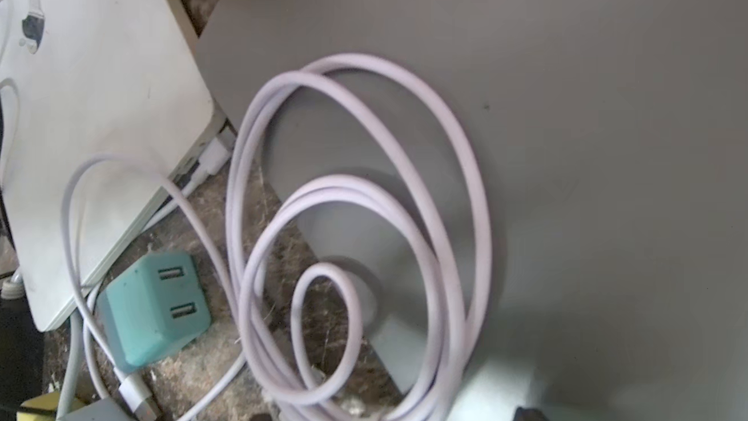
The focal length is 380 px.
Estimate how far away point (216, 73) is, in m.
0.16
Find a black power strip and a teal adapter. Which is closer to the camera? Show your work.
Black power strip: at (3, 341), depth ≈ 27.2 cm
Teal adapter: at (152, 306), depth ≈ 17.3 cm
Comparison: 17.3 < 27.2
Closer to the camera: teal adapter
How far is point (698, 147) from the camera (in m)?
0.09
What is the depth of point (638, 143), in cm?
9.0
